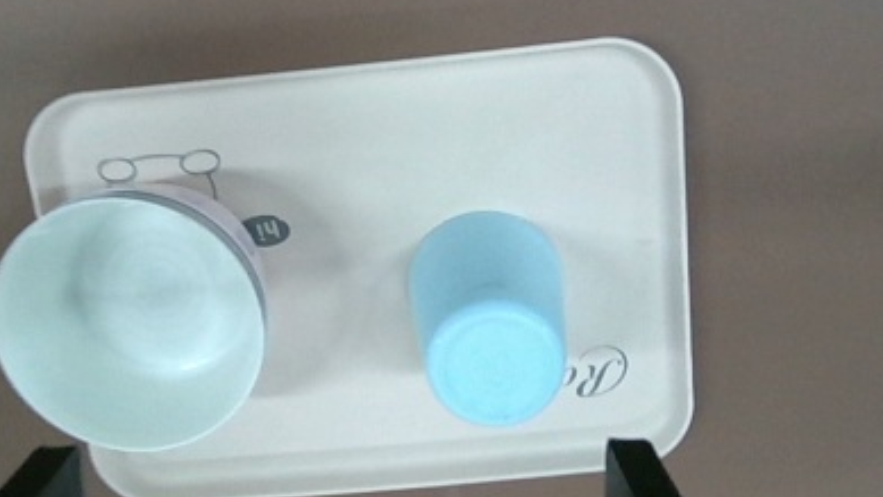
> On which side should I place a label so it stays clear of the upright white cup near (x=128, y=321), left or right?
Right.
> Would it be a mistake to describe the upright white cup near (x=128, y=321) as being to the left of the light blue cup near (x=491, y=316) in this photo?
No.
